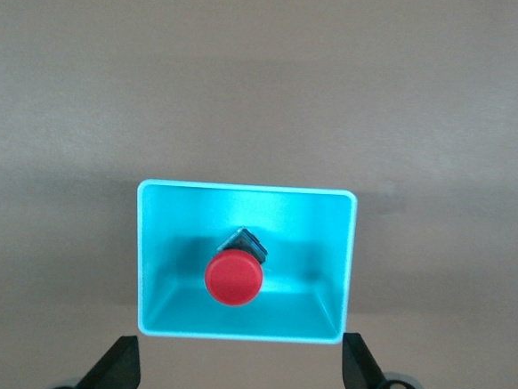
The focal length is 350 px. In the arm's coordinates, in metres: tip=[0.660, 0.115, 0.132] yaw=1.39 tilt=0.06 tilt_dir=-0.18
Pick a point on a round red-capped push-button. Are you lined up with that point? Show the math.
Round red-capped push-button: at (235, 274)
Spot straight below the gripper: (248, 292)
Offset right in the image ≈ -0.008 m
Offset up in the image ≈ 0.012 m
Image right, in the arm's axes = (cos(yaw), sin(yaw)) = (cos(1.39), sin(1.39)) = (0.180, 0.984)
Image up, in the arm's axes = (-sin(yaw), cos(yaw)) = (-0.984, 0.180)
Move = offset right · image right + offset up · image up = -0.008 · (0.180, 0.984) + 0.012 · (-0.984, 0.180) = (-0.013, -0.006) m
Target = tip + move = (0.660, 0.115) + (-0.013, -0.006) = (0.647, 0.109) m
Distance to move = √((-0.013)² + (-0.006)²) = 0.014 m
Lined up (within 0.02 m)? 0.014 < 0.02, so yes
